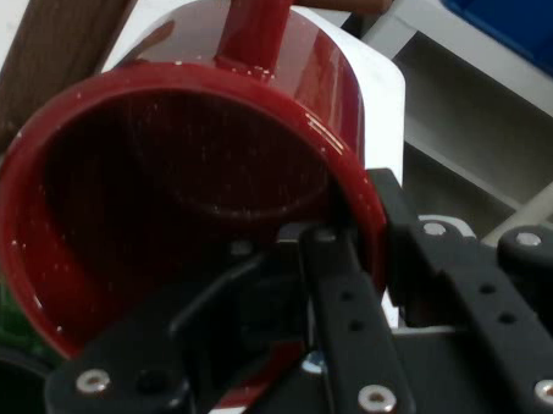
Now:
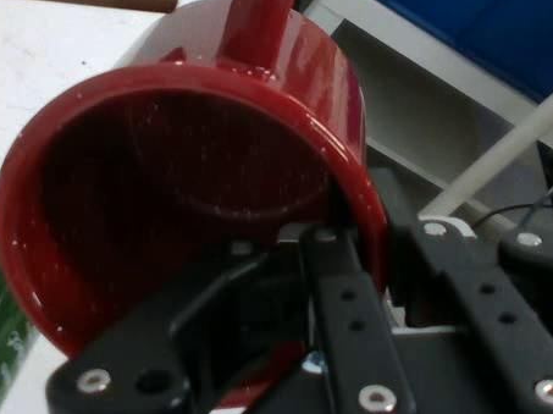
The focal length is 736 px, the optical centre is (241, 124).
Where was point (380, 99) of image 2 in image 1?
[448, 115]
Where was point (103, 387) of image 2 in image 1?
on the gripper
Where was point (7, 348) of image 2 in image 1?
hidden
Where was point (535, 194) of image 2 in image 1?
out of view
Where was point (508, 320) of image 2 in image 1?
on the gripper
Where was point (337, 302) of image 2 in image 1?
on the gripper
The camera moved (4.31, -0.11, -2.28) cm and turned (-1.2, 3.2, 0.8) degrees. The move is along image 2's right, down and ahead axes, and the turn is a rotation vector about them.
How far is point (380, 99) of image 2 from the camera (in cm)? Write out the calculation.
Same point in image 1: (448, 115)
Lens distortion: small
With the camera's turn undone = (448, 115) rotated by (1.2, -3.2, -0.8) degrees = (404, 97)
Shift in x = 404 - 380 = 24 px
Pixels from centre = 404 - 241 = 163 px
Depth = (focal length * move right - pixels from centre * move ahead) / shift = (736 * 4.31 - 163 * (-2.28)) / 24 = (3172.16 - (-371.64)) / 24 = 3543.8 / 24 = 147.7 cm
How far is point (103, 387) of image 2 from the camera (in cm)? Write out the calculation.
Same point in image 1: it moves with the camera, so can't triangulate
Estimated depth ≈ 10.6 cm
